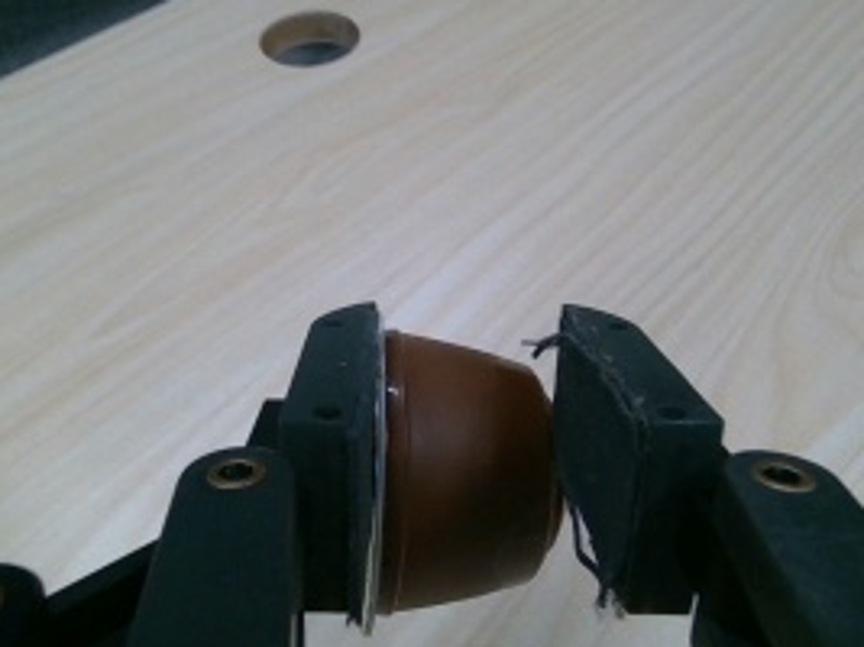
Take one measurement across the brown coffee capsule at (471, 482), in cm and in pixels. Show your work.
True size ~ 3.6 cm
Edge pixels: (469, 595), (475, 353)
Apparent size = sqrt((475 - 469)**2 + (595 - 353)**2) = 242 px
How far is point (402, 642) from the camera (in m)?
0.18
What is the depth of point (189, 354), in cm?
23.8
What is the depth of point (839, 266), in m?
0.25
